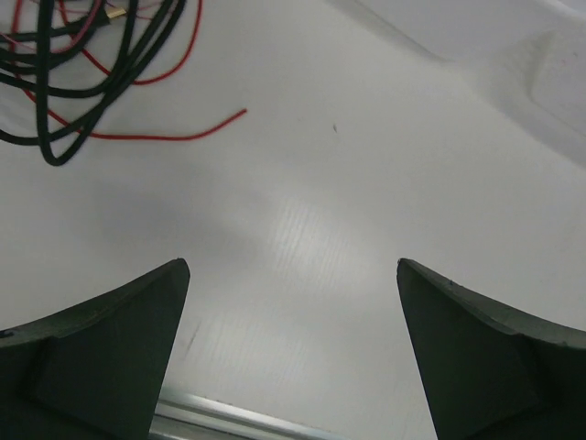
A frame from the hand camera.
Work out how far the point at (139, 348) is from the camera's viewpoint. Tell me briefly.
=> Estimated at 0.104 metres.
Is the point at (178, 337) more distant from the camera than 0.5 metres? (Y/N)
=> N.
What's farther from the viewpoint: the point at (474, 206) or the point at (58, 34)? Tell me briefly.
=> The point at (474, 206) sits farther back.
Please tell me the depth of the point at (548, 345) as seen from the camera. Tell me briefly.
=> The depth is 0.062 metres.
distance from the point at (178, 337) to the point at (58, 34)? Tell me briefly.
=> 0.252 metres or so.
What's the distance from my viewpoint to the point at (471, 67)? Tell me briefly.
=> 0.351 metres.
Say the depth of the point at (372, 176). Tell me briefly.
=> Depth: 0.339 metres.
